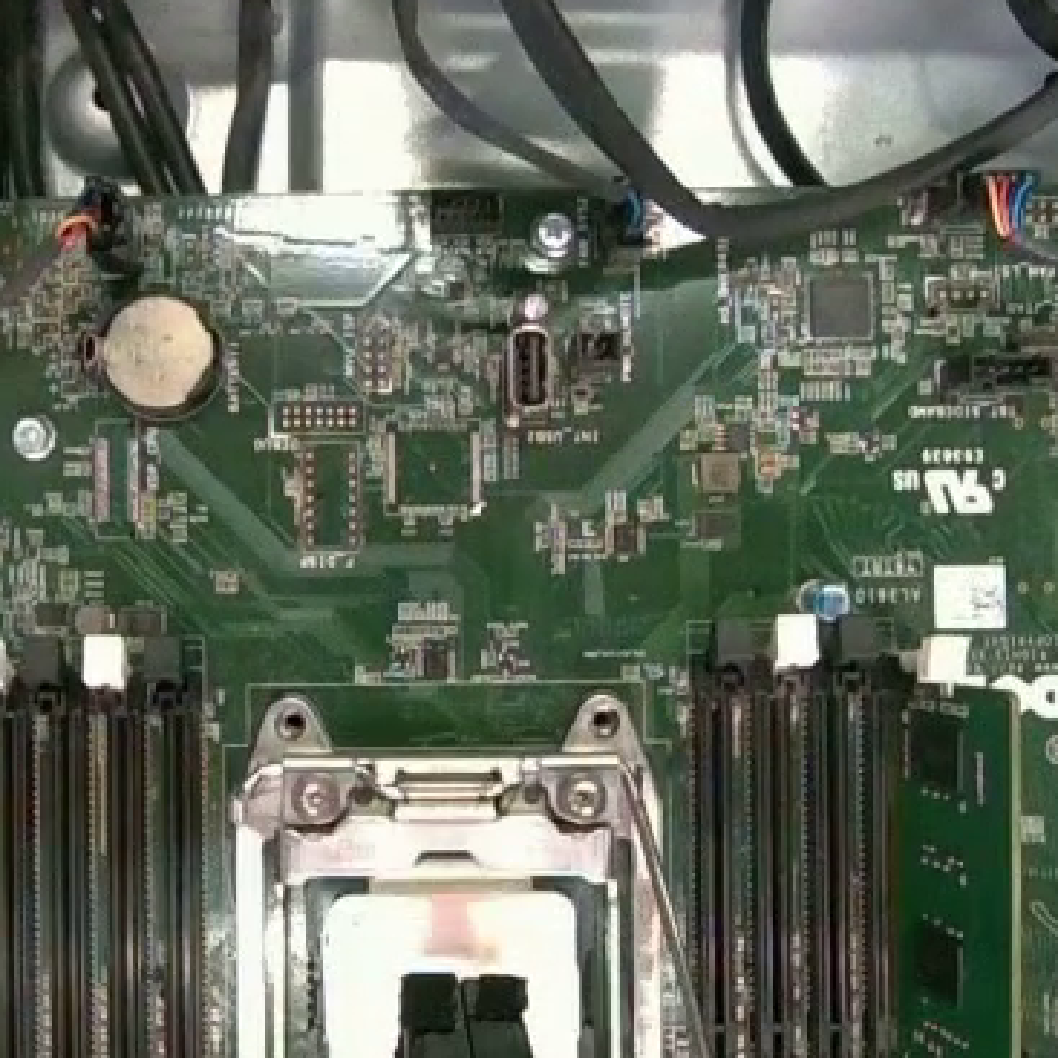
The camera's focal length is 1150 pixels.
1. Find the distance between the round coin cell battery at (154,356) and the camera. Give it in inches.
Roughly 7.9in
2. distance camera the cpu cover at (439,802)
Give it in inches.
Roughly 7.8in
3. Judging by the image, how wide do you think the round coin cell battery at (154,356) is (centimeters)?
Roughly 2.3cm
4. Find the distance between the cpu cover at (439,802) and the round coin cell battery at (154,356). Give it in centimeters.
Roughly 9.3cm
